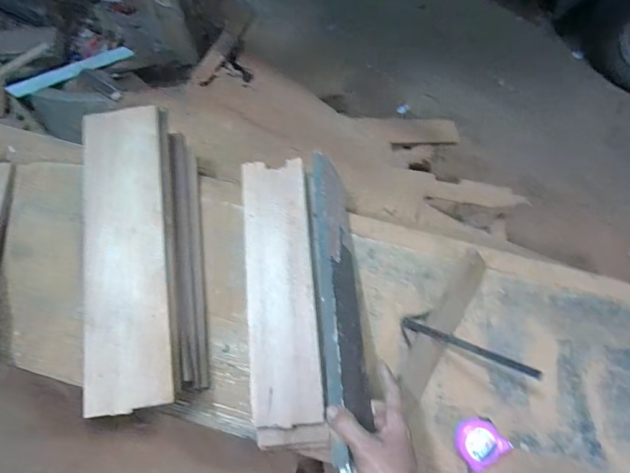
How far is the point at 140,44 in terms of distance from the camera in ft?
5.245

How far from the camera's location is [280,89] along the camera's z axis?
0.977 metres

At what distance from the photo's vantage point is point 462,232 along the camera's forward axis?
95.4cm

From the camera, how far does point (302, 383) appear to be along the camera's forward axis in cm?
60.3

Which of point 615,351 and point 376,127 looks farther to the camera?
point 376,127

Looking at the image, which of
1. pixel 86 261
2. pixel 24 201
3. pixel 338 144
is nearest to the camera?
pixel 86 261

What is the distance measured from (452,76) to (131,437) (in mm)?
1812

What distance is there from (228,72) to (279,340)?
67.6 cm

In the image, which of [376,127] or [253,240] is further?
[376,127]

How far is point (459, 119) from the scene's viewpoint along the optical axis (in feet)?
5.603

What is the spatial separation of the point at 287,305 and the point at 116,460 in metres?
1.137

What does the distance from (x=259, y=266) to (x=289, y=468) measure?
2.789ft

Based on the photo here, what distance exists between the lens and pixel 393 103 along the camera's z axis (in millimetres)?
1714

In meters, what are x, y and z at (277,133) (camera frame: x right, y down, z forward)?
(-0.088, -0.241, 0.950)

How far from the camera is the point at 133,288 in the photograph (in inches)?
23.01

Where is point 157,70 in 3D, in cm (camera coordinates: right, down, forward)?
(-61.0, -64.6, 157.9)

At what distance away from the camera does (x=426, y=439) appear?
2.125 ft

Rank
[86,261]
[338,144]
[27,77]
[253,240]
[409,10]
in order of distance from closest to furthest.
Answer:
[86,261], [253,240], [338,144], [27,77], [409,10]

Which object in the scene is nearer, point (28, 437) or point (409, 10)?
point (28, 437)

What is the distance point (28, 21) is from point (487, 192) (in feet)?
4.965

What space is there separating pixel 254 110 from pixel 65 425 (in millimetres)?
1197

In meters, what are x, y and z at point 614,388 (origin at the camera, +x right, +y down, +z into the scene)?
(0.484, 0.246, 0.657)

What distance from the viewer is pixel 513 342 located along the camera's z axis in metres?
0.682
